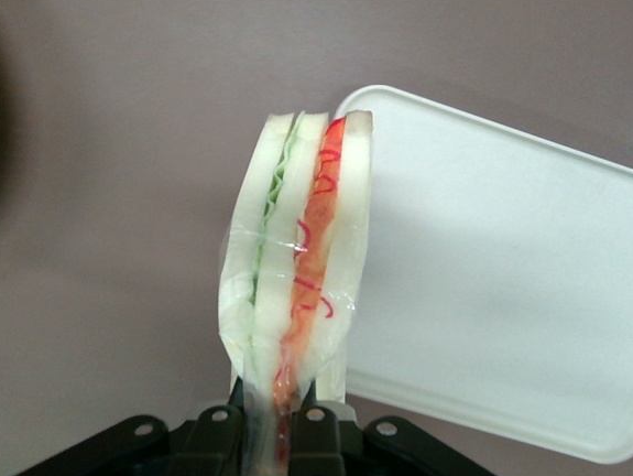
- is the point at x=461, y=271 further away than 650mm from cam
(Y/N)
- N
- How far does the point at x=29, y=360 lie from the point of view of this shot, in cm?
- The camera is 40.6cm from the point at x=29, y=360.
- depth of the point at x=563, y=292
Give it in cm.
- 37.7cm from the camera.
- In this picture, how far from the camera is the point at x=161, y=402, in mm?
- About 416mm from the camera.
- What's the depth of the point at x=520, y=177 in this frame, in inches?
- Roughly 13.9in from the viewpoint.
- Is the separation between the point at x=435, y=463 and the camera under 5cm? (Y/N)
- N
